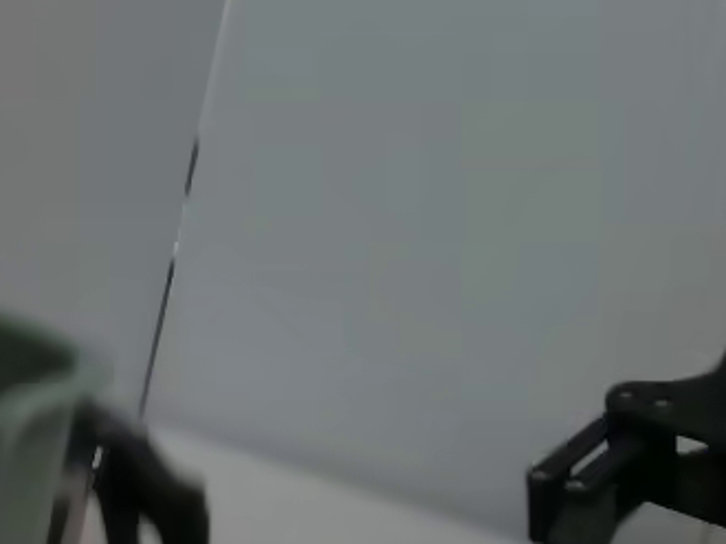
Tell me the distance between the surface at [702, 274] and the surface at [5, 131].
The surface at [702, 274] and the surface at [5, 131] are 0.437 m apart.
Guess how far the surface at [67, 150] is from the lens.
The surface at [67, 150] lies at roughly 0.755 m from the camera.
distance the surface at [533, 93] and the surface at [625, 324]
The surface at [533, 93] and the surface at [625, 324] are 0.159 m apart.
